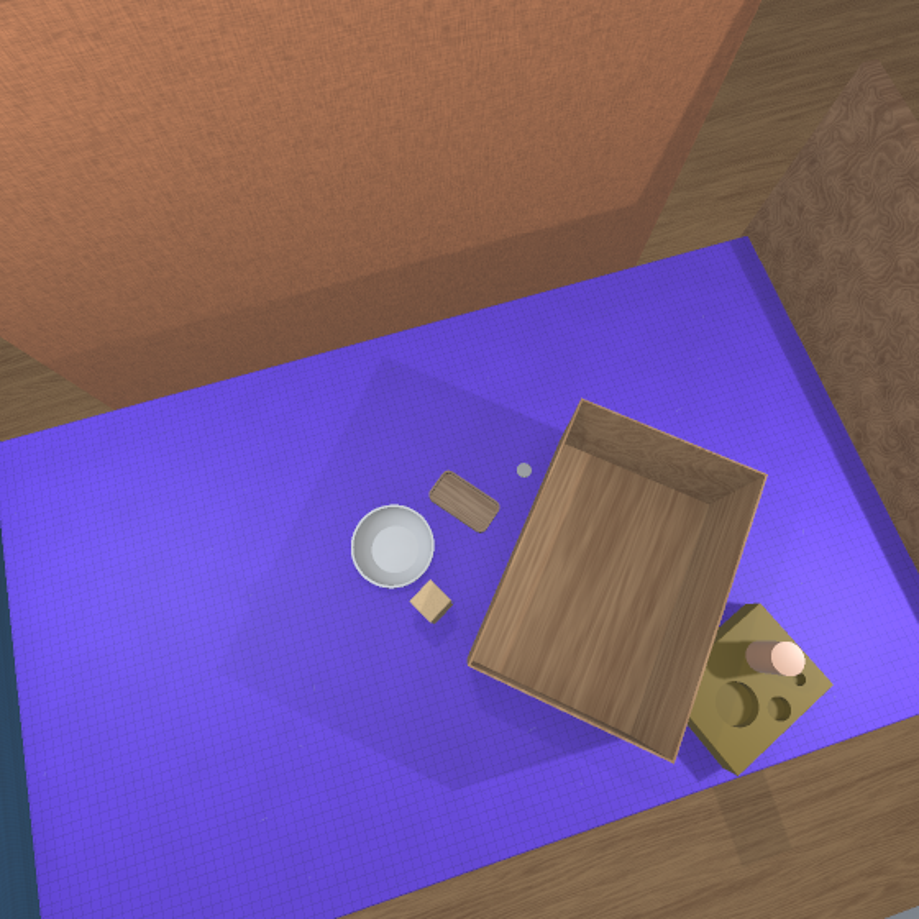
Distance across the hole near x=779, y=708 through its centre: 1.1 inches
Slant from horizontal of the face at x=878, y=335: 90 deg
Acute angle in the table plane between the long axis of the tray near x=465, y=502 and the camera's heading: 55 deg
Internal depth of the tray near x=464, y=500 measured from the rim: 0.3 inches
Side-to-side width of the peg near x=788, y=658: 1.5 inches
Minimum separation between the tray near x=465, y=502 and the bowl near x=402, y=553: 1.3 inches
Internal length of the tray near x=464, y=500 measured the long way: 3.5 inches
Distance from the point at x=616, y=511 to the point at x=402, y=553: 12.0 inches
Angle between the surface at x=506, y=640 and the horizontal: 0 deg
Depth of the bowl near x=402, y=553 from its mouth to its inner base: 1.4 inches
